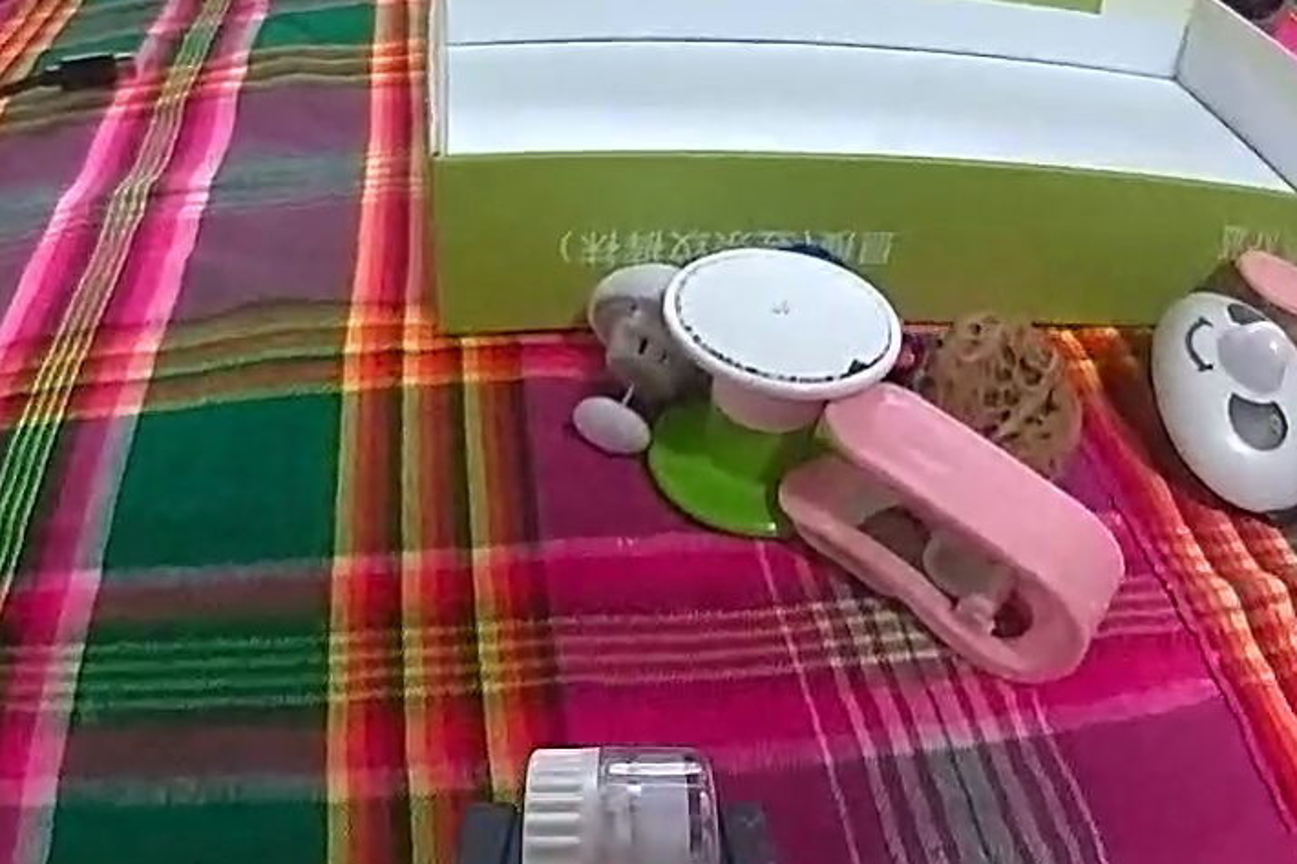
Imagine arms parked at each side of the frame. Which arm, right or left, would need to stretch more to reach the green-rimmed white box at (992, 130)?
left
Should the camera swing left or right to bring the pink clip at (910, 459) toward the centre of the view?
right
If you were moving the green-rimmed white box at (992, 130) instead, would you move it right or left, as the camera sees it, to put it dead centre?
left
